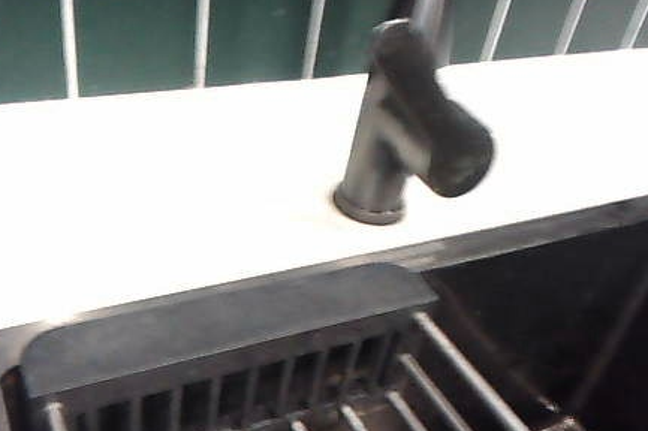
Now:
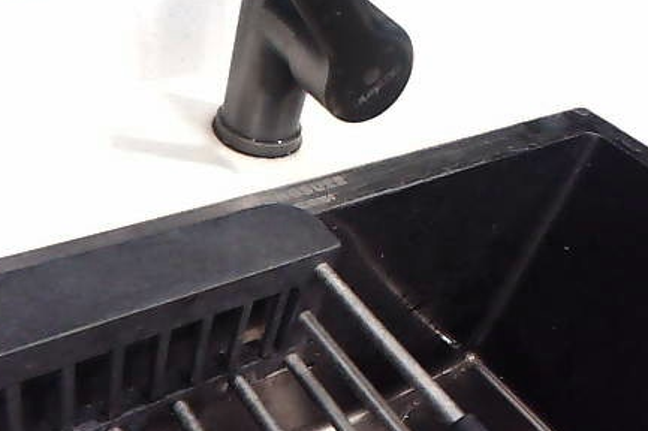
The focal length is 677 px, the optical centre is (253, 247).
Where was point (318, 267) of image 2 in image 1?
[417, 315]
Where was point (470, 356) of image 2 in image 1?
[569, 421]
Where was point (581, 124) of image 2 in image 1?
out of view
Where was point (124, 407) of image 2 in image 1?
[254, 420]
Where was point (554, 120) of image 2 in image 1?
[642, 201]
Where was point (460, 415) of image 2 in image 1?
out of view
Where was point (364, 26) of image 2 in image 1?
[459, 124]
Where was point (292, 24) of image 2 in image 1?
[402, 121]
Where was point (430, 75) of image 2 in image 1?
[528, 158]
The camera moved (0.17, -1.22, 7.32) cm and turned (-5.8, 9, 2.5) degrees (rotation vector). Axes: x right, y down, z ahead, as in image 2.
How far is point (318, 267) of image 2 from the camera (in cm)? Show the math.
Match in image 1: (417, 315)
Lens distortion: small
With the camera's turn undone = (417, 315) rotated by (5.8, -9, -2.5) degrees = (308, 241)
Disparity in y = 241 - 267 = -26 px
Pixels from centre = 241 - 247 = -6 px
Depth = (focal length * move down - pixels from centre * move ahead) / disparity = (677 * (-1.22) - (-6) * 7.32) / (-26) = (-825.94 - (-43.92)) / (-26) = -782.02 / (-26) = 30.1 cm
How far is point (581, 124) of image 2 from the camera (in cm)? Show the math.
Match in image 1: out of view, so can't triangulate
Estimated depth ≈ 43.2 cm
